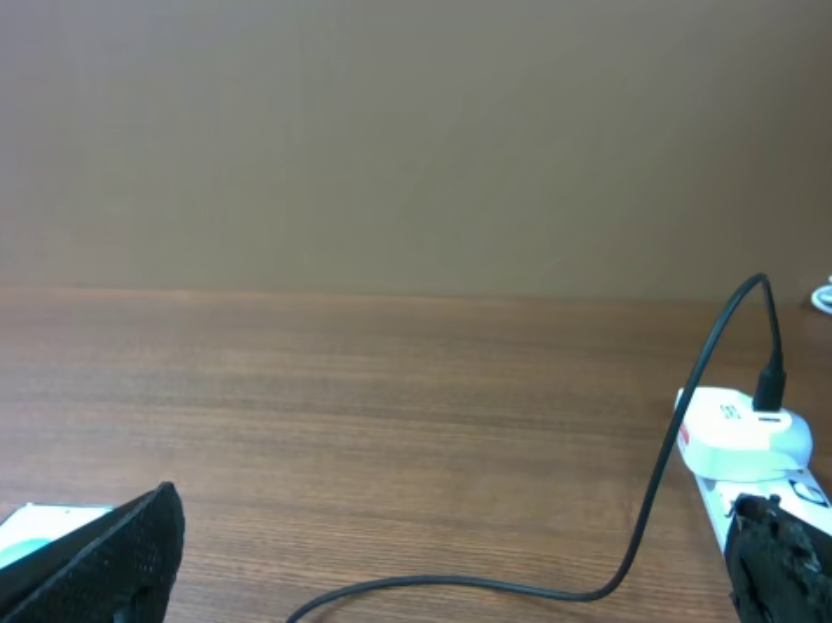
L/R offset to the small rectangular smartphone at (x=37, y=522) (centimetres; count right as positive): -26
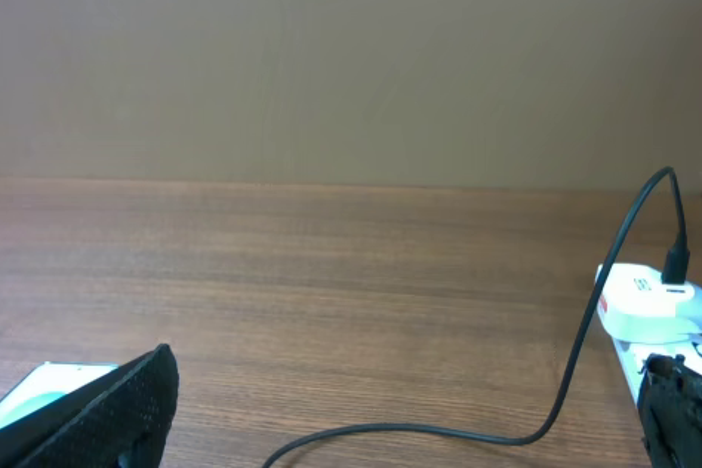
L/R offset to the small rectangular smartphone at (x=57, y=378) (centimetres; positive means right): -25
